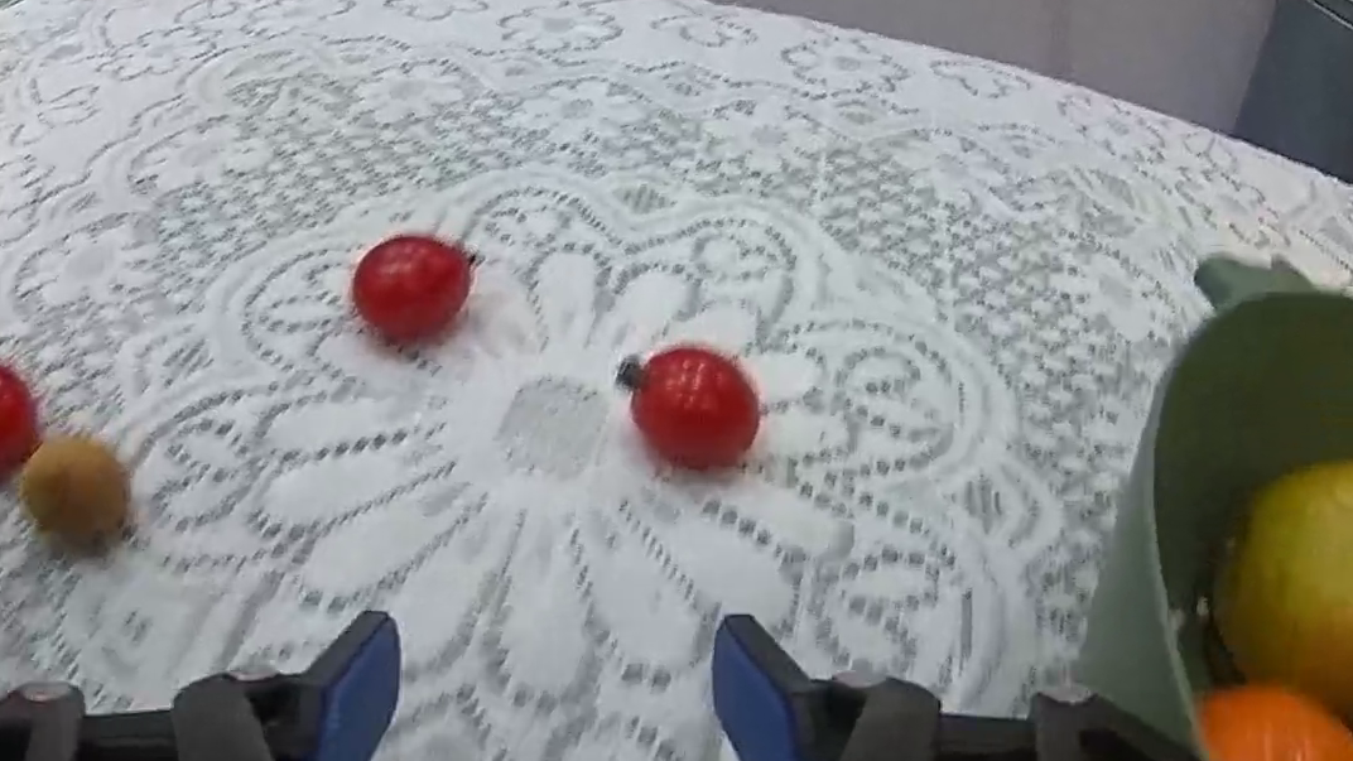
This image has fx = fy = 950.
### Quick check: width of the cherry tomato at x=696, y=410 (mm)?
Roughly 29 millimeters.

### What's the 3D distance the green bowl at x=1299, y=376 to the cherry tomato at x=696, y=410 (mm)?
Roughly 147 millimeters.

